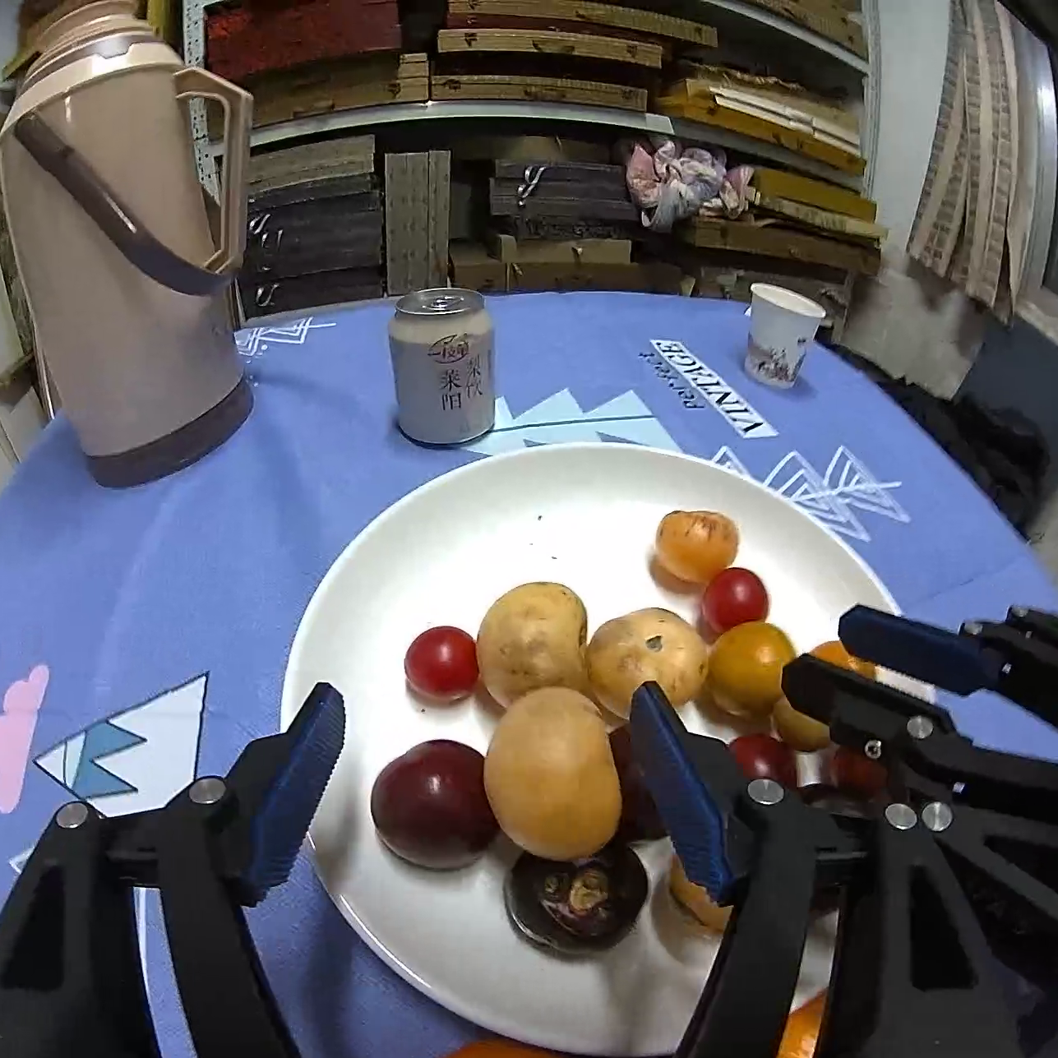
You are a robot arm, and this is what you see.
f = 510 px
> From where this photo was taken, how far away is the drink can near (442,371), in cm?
27.7 cm.
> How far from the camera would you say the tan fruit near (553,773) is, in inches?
4.7 in.
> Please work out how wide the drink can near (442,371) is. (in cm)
6.3 cm.
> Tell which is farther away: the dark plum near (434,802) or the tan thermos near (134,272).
The tan thermos.
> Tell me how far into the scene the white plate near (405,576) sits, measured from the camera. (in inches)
8.4 in.
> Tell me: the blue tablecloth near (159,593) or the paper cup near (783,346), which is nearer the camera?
The blue tablecloth.
